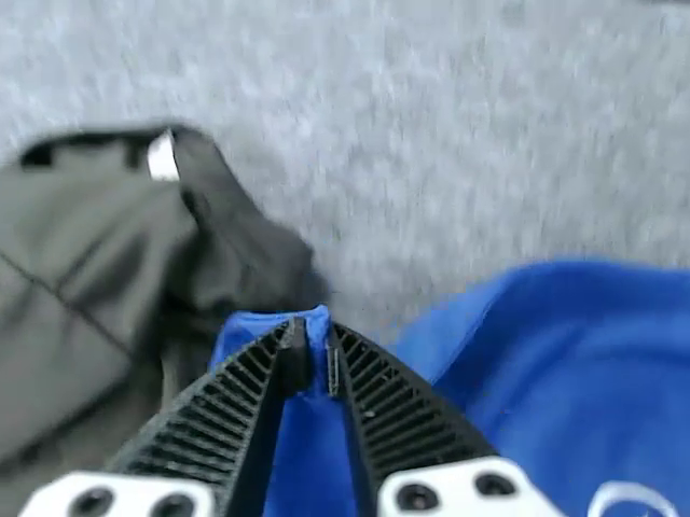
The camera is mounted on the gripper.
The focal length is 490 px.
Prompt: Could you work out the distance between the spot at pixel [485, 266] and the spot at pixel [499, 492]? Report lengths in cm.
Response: Approximately 11.6 cm.

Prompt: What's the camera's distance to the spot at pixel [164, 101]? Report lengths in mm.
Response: It's 207 mm away.

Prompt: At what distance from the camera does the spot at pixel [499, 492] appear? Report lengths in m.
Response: I'd say 0.074 m.

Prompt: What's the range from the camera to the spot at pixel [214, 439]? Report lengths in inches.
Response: Around 3.4 in.

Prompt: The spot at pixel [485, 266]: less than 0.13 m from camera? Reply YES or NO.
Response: NO

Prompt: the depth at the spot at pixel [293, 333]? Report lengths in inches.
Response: 4.8 in.

